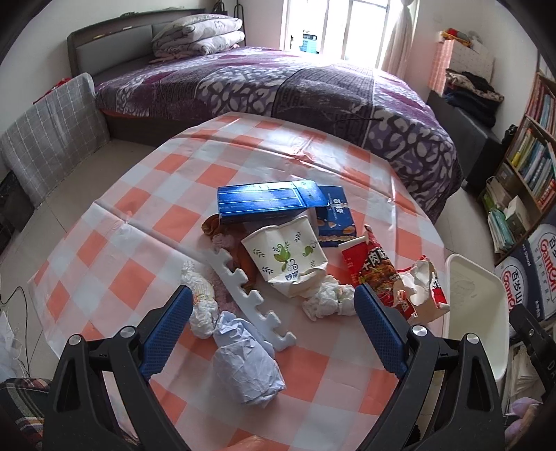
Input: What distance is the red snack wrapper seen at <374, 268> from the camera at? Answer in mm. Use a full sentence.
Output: In camera coordinates, the red snack wrapper seen at <374, 268> has a depth of 209mm.
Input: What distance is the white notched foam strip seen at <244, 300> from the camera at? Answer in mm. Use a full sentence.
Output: In camera coordinates, the white notched foam strip seen at <244, 300> has a depth of 206mm.
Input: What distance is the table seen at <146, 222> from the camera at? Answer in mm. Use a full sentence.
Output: In camera coordinates, the table seen at <146, 222> has a depth of 285mm.
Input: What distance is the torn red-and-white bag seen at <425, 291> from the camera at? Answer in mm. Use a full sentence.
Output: In camera coordinates, the torn red-and-white bag seen at <425, 291> has a depth of 191mm.
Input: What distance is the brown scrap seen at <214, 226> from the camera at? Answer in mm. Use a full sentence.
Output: In camera coordinates, the brown scrap seen at <214, 226> has a depth of 272mm.
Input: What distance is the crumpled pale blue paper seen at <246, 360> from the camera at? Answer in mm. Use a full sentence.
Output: In camera coordinates, the crumpled pale blue paper seen at <246, 360> has a depth of 149mm.
